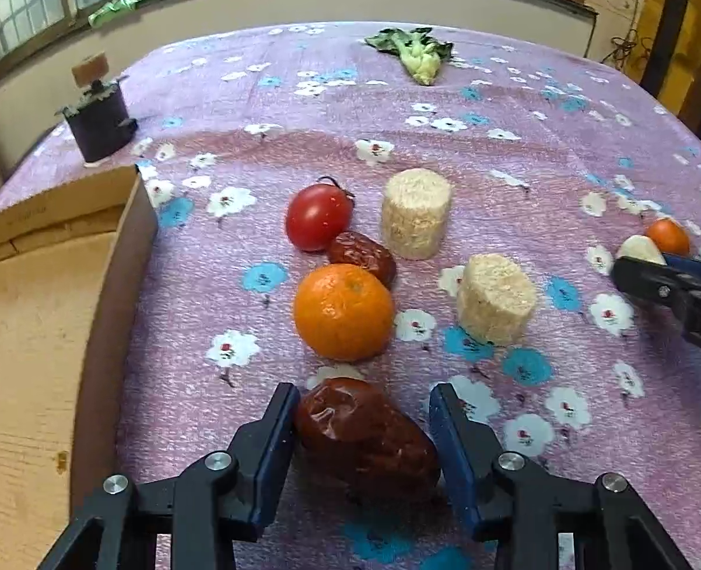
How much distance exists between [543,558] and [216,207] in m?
0.21

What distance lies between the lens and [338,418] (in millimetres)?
97

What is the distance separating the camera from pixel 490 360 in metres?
0.13

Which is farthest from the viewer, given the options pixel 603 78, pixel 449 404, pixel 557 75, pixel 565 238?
pixel 603 78

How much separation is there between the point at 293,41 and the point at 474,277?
46.9 centimetres

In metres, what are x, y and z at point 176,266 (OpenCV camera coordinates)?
(-0.088, -0.010, 0.167)

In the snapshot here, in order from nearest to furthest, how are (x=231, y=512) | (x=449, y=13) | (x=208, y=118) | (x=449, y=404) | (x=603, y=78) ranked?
(x=231, y=512), (x=449, y=404), (x=208, y=118), (x=603, y=78), (x=449, y=13)

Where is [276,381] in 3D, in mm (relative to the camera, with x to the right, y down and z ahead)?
(-28, 36, 131)

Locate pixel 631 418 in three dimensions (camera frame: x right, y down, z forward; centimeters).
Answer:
(12.1, 5.7, 11.2)

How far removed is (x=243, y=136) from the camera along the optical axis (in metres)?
0.22

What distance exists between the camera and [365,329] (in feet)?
0.40

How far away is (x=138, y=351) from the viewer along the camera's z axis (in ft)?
0.45

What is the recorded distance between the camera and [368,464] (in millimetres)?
92

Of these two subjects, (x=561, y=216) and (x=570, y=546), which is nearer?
(x=570, y=546)

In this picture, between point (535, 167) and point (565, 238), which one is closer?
point (565, 238)

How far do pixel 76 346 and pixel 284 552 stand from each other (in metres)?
0.13

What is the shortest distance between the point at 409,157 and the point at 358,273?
103 millimetres

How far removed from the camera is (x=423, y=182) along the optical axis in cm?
15.6

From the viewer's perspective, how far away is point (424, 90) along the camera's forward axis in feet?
0.95

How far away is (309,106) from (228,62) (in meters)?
0.21

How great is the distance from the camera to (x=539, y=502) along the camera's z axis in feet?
0.19

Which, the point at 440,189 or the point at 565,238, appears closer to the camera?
the point at 440,189

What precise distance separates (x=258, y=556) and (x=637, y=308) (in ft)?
0.68
